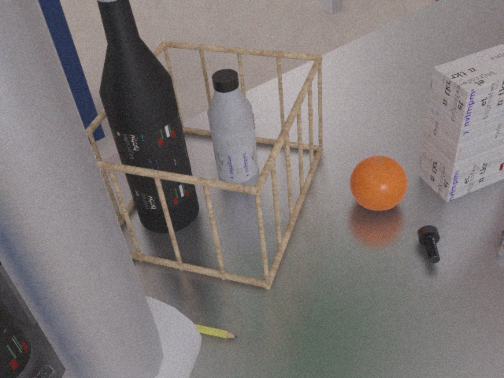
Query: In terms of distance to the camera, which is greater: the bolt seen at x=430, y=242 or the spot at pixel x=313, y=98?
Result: the spot at pixel x=313, y=98
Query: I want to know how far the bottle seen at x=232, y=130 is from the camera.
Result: roughly 67.0 cm
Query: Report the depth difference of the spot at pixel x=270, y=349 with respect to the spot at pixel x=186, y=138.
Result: roughly -26.4 cm
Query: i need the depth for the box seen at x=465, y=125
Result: roughly 61.2 cm
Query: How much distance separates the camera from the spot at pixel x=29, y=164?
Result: roughly 23.1 cm
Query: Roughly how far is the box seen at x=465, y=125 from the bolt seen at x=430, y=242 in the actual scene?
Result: roughly 13.1 cm
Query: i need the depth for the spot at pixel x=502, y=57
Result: roughly 62.1 cm
